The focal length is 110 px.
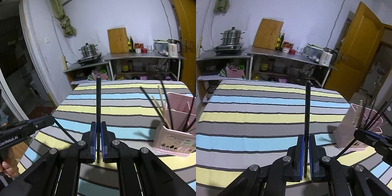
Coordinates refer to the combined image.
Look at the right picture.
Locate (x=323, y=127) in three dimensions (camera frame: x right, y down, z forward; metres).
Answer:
(0.113, 0.113, 0.394)

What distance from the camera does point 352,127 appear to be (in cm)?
27.9

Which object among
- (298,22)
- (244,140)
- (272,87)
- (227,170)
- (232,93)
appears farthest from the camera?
(298,22)

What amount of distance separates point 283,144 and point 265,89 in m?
0.305

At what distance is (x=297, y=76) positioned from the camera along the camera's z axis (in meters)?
1.561

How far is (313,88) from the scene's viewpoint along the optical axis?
2.187 ft

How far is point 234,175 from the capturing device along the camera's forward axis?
176mm

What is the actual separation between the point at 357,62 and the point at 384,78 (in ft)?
5.029

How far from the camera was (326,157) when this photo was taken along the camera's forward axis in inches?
2.88

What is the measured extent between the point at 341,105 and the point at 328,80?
1.108 metres

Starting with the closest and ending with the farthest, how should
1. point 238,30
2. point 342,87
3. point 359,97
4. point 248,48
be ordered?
point 238,30 → point 248,48 → point 342,87 → point 359,97

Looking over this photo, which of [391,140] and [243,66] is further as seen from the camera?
[243,66]

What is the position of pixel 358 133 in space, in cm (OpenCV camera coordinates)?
(10.2, 5.5, 14.2)

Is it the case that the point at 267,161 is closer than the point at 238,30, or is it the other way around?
the point at 267,161

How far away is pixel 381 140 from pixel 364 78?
11.890 feet

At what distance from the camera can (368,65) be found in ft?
5.319

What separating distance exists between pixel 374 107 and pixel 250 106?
3210 millimetres

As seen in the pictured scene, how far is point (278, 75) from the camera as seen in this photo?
5.163 ft

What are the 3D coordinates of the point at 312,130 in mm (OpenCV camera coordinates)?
(62, 115, 364)

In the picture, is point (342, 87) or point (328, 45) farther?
point (342, 87)

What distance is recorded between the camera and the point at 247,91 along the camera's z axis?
1.528 ft

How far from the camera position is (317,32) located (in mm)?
1444

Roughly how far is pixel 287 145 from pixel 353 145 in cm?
22.6
